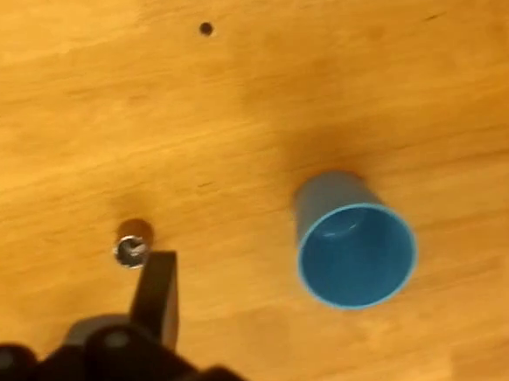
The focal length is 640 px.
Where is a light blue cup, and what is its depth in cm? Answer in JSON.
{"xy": [355, 236], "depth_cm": 48.2}
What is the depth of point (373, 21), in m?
0.426
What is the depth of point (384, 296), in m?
0.418
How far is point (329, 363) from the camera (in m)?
0.540
